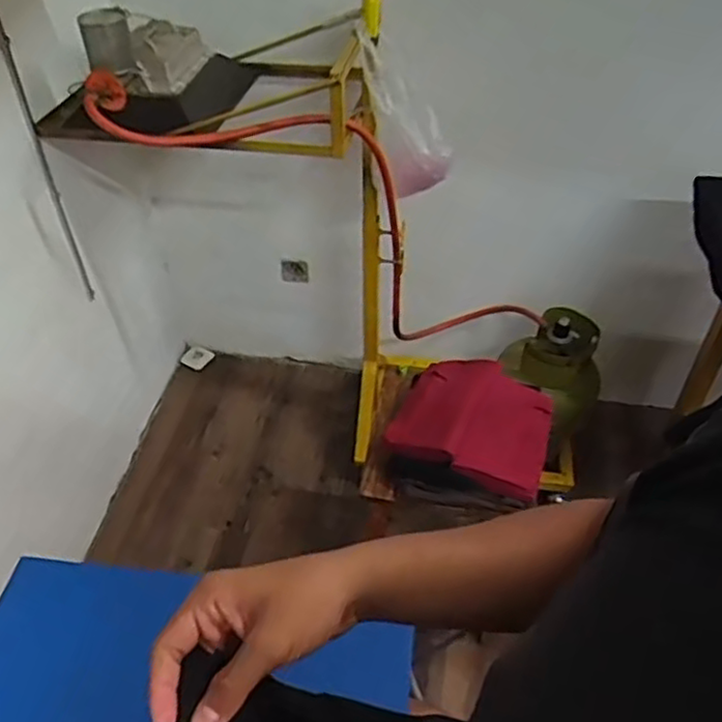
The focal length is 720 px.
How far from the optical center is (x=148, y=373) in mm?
2022

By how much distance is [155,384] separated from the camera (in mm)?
2070

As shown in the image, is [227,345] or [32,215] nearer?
[32,215]

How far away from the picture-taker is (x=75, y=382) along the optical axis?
1638 mm

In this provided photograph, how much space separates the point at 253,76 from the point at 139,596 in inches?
45.19

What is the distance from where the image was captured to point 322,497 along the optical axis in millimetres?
1869

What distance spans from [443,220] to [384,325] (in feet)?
1.486

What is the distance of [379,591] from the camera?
1.614ft

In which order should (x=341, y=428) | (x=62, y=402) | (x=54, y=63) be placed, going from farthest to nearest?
1. (x=341, y=428)
2. (x=62, y=402)
3. (x=54, y=63)

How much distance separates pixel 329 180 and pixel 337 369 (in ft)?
2.454

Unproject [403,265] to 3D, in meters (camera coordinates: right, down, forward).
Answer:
(0.099, -0.222, 1.678)

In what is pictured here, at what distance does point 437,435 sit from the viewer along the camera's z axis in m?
1.265

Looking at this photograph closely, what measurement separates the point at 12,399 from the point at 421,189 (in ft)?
3.026

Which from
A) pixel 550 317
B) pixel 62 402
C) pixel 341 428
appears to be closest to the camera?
pixel 62 402

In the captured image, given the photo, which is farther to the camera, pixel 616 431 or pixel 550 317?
pixel 616 431

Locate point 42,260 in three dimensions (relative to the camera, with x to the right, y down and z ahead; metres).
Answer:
(-0.647, -0.204, 1.461)

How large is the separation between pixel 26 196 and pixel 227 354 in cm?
95.4

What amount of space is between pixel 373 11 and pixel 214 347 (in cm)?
117.3

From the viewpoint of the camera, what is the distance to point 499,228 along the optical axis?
64.75 inches

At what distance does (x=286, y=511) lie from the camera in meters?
1.832

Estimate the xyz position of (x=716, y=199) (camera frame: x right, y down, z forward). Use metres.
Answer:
(0.685, -0.312, 1.386)

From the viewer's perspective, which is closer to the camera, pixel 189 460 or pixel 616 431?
pixel 189 460

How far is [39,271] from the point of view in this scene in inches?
57.64
